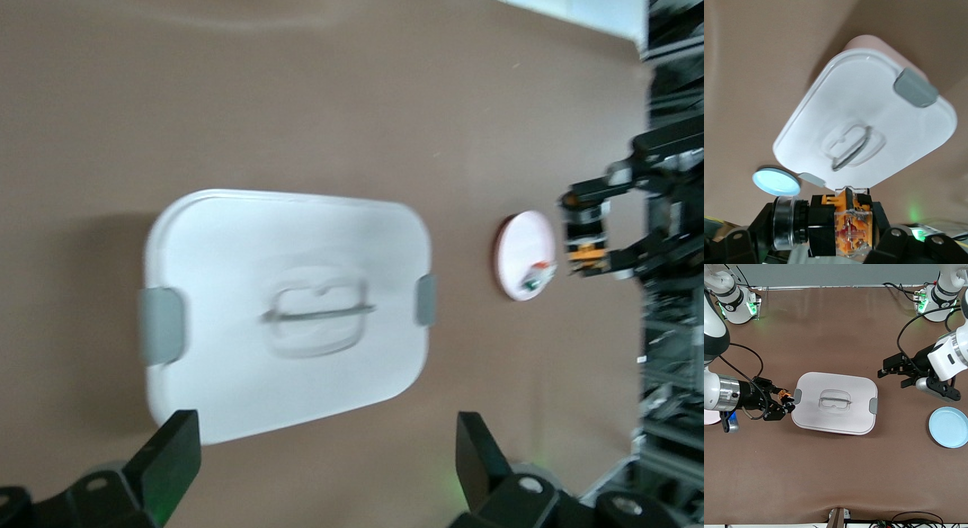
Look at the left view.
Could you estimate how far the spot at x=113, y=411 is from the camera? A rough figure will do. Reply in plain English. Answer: The distance from the camera to the spot at x=113, y=411 is 49cm.
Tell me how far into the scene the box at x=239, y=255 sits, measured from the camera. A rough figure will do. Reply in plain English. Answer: The box at x=239, y=255 sits 41cm from the camera.
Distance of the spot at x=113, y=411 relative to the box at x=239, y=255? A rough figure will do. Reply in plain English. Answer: As the crow flies, the box at x=239, y=255 to the spot at x=113, y=411 is 26cm.
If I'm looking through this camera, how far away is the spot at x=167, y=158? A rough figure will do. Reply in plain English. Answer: The spot at x=167, y=158 lies at roughly 51cm from the camera.
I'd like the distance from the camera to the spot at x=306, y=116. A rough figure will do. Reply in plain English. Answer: The camera sees the spot at x=306, y=116 at a depth of 60cm.
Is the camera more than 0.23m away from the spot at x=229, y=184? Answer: Yes.
